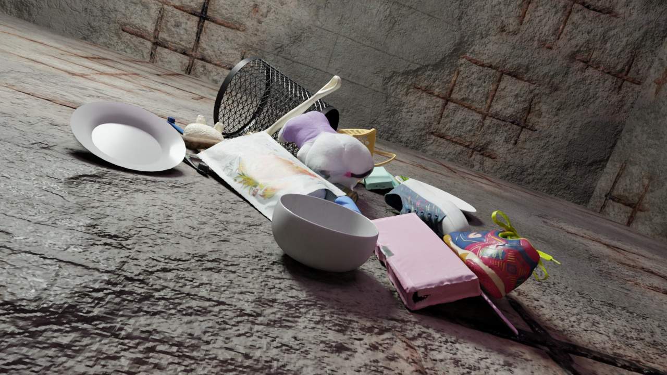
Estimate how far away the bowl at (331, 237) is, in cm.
59.1
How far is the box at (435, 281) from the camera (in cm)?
66.2
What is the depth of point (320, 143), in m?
0.898
